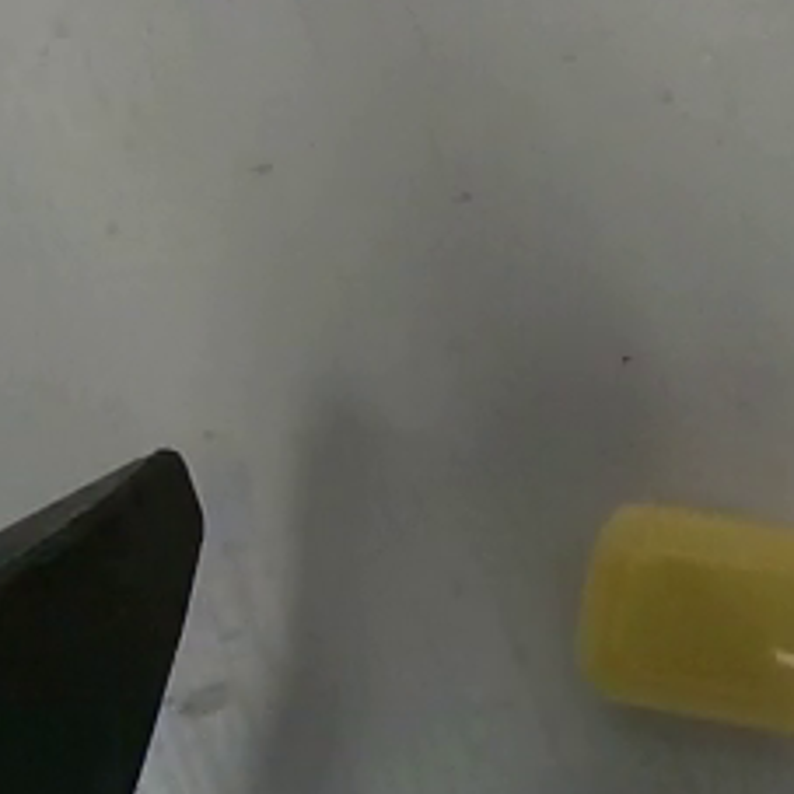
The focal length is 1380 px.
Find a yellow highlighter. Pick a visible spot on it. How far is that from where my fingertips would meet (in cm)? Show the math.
Where the fingertips would meet: pixel (537, 491), depth ≈ 14.9 cm
Yellow highlighter: pixel (722, 617), depth ≈ 15.8 cm
Forward = object depth − fingertip depth = 15.8 − 14.9 = 0.9 cm
Right of the fingertips ≈ 2.1 cm
Down from the fingertips ≈ 1.5 cm
Distance = √(forward² + right² + down²) = √(0.9² + 2.1² + 1.5²) = 2.7 cm
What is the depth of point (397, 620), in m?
0.173
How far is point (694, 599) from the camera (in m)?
0.158
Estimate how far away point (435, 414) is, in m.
0.175
